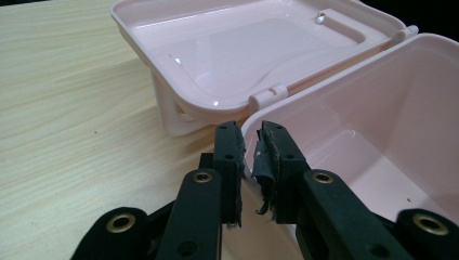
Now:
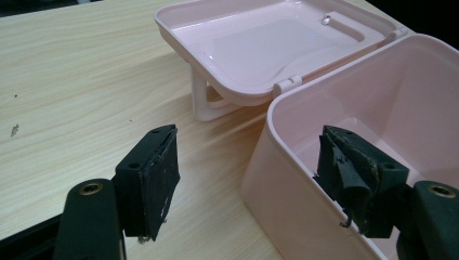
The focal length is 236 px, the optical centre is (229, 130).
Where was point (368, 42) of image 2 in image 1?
[369, 44]
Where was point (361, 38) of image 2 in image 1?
[360, 39]
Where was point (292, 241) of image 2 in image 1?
out of view
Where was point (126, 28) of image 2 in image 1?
[101, 27]
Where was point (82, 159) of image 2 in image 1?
[32, 180]
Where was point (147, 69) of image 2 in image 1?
[121, 73]
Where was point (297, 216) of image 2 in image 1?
out of view
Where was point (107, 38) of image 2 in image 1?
[79, 38]
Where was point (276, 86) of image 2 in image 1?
[252, 99]
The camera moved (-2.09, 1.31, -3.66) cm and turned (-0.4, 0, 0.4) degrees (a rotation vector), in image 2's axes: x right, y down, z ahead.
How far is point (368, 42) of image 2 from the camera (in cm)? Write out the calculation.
Match in image 1: (369, 44)
Lens distortion: small
Without the rotation = (369, 44) rotated by (0.4, 0, -0.4) degrees = (369, 41)
Disparity in x = 369 - 368 = 1 px, too small to triangulate
Depth ~ 24.0 cm
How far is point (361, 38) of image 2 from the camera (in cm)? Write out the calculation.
Match in image 1: (360, 39)
Lens distortion: small
Without the rotation = (360, 39) rotated by (0.4, 0, -0.4) degrees = (360, 36)
Disparity in y = 36 - 38 = -2 px, too small to triangulate
Depth ~ 25.4 cm
